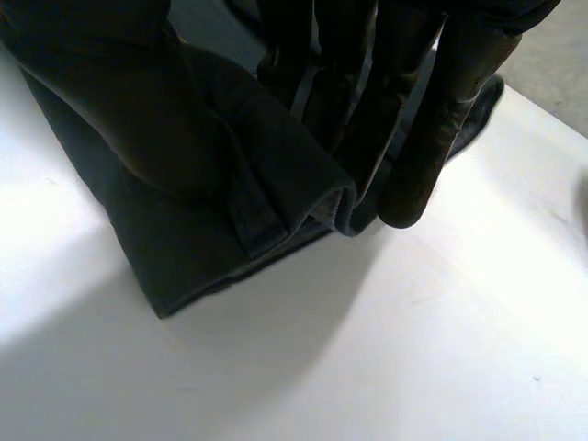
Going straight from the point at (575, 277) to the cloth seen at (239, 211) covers 10.0 inches.
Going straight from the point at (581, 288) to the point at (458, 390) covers 6.1 inches.
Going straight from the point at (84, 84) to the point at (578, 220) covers 14.9 inches.
